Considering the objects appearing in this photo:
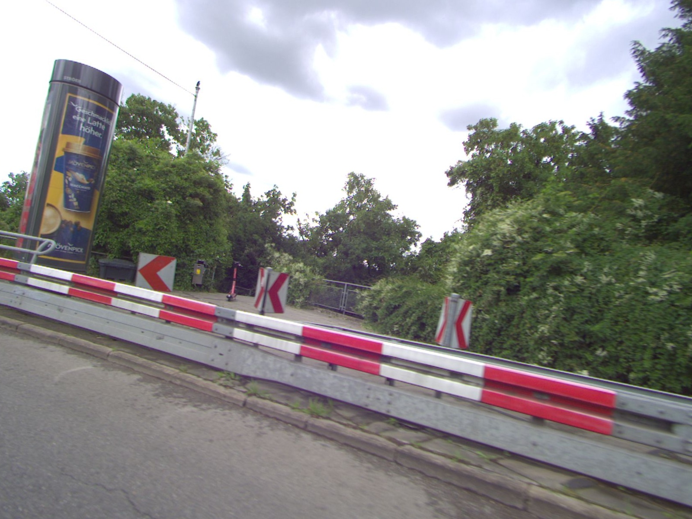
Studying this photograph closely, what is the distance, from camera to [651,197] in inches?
357

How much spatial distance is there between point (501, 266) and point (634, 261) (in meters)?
2.17

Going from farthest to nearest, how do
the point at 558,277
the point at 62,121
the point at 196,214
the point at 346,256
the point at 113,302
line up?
1. the point at 346,256
2. the point at 196,214
3. the point at 62,121
4. the point at 558,277
5. the point at 113,302

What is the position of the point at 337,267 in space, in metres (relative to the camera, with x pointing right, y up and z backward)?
(-0.55, -0.46, -24.39)

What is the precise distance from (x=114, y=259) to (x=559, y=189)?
519 inches

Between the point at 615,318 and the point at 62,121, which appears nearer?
the point at 615,318

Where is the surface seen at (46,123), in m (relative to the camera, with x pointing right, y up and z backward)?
(-6.40, 2.79, -8.86)

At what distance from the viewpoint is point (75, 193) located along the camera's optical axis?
9.01m

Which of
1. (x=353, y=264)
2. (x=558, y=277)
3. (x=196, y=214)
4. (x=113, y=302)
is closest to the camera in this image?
(x=113, y=302)

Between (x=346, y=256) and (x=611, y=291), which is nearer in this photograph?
(x=611, y=291)

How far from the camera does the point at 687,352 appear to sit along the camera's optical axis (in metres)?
6.78

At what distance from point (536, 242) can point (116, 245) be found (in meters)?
12.8

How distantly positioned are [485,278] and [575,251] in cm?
168

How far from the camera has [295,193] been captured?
24085mm

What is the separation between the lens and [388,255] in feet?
79.6

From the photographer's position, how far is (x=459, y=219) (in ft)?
95.2

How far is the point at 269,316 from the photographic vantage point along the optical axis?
466 cm

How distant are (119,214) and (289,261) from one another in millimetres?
7628

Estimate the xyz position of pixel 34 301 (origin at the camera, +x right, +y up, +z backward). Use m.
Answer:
(-4.75, -0.61, -6.24)

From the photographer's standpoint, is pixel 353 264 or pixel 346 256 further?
pixel 353 264

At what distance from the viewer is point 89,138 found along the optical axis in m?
9.11

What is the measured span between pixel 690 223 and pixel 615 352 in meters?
2.95

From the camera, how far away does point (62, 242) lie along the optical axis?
8874 mm
